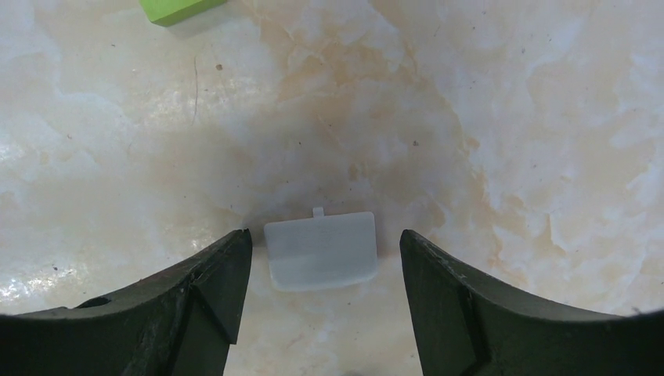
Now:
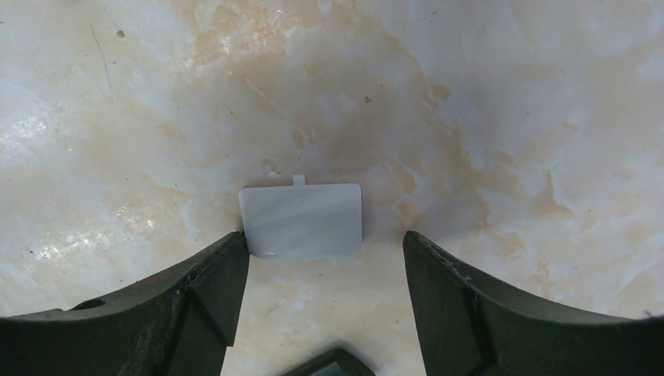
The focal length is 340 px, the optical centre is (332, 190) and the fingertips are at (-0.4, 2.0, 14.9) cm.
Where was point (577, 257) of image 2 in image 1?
[567, 292]
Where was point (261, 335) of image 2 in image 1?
[278, 370]
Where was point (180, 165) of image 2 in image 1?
[240, 187]
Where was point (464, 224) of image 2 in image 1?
[480, 258]
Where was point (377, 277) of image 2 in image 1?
[400, 307]
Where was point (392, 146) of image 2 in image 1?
[430, 184]
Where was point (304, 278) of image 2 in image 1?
[334, 307]
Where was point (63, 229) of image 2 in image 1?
[100, 245]
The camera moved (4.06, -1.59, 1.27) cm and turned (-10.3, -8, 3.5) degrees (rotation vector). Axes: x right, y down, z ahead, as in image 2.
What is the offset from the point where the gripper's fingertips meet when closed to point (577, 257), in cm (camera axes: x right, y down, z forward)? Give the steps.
Match in image 1: (567, 292)
Lens distortion: small
Without the rotation = (567, 292) rotated by (10.3, 8, -3.5) degrees = (639, 219)
Parallax in x = 639 - 577 = 62 px
Pixels from centre = 639 - 332 = 307 px
Depth = (focal length * move right - pixels from centre * move ahead) / parallax = (340 * 4.06 - 307 * 1.27) / 62 = (1380.4 - 389.89) / 62 = 990.51 / 62 = 16.0 cm
Right of the camera ≈ 11.7 cm
Down from the camera ≈ 3.2 cm
From the fingertips = (right, down, depth) - fingertips = (11.7, 3.2, 16.0) - (-0.4, 2.0, 14.9) = (12.1, 1.2, 1.1) cm
Between the fingers? no
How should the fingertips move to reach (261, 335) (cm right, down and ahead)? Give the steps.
Match in image 1: (278, 370)
Lens distortion: small
Without the rotation = (278, 370) rotated by (10.3, 8, -3.5) degrees = (337, 298)
Parallax in x = 337 - 261 = 76 px
Pixels from centre = 337 - 332 = 5 px
Depth = (focal length * move right - pixels from centre * move ahead) / parallax = (340 * 4.06 - 5 * 1.27) / 76 = (1380.4 - 6.35) / 76 = 1374.05 / 76 = 18.1 cm
Right of the camera = (x - centre x) * depth / focal length = (261 - 332) * 18.1 / 340 = -3.8 cm
Down from the camera = (y - centre y) * depth / focal length = (335 - 190) * 18.1 / 340 = 7.7 cm
From the fingertips = (right, down, depth) - fingertips = (-3.8, 7.7, 18.1) - (-0.4, 2.0, 14.9) = (-3.4, 5.7, 3.2) cm
Between the fingers? no
